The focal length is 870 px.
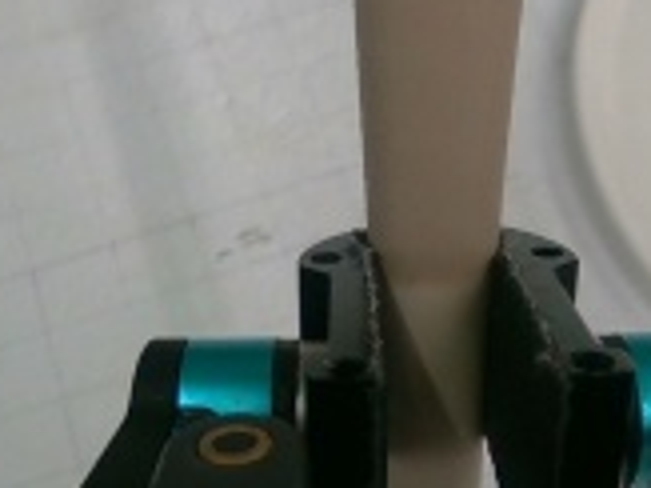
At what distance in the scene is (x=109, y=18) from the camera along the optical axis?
11.24 inches

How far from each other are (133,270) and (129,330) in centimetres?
1.8

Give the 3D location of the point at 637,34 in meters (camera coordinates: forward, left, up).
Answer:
(0.265, -0.095, 0.064)

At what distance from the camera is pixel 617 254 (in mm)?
247

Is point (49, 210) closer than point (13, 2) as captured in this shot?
Yes

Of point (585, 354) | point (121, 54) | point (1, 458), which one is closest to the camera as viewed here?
point (585, 354)

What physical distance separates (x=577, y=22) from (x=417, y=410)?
20.3 cm

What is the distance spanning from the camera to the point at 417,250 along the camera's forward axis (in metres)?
0.090

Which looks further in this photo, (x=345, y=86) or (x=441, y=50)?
(x=345, y=86)

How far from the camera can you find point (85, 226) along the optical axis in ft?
0.835

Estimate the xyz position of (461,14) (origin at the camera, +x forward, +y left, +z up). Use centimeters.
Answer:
(8.0, -1.2, 2.1)

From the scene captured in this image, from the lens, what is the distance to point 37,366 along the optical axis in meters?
0.237

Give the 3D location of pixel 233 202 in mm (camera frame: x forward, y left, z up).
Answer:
(257, 27, 12)

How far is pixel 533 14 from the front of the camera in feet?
0.930

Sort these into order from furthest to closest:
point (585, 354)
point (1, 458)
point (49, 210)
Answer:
point (49, 210) > point (1, 458) > point (585, 354)

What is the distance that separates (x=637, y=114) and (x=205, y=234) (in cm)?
13.0

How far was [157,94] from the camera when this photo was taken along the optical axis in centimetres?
27.3

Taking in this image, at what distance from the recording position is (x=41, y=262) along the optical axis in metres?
0.250

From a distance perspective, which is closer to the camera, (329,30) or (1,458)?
(1,458)

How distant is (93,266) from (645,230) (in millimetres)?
155

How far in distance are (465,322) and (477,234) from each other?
0.037 ft

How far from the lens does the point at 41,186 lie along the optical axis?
260 millimetres

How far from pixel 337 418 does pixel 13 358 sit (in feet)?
0.612
